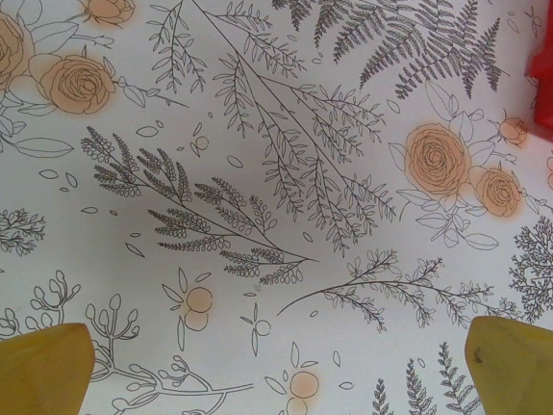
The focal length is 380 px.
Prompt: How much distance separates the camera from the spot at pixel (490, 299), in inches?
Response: The depth is 7.6 in.

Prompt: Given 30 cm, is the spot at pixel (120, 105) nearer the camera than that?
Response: Yes.

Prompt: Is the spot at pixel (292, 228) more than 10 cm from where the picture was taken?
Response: Yes.

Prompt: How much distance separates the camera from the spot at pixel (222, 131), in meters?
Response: I'd say 0.170 m.

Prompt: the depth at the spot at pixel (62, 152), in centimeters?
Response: 15.1 cm from the camera.

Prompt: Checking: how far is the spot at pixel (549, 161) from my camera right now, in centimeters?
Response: Close to 21.8 cm.

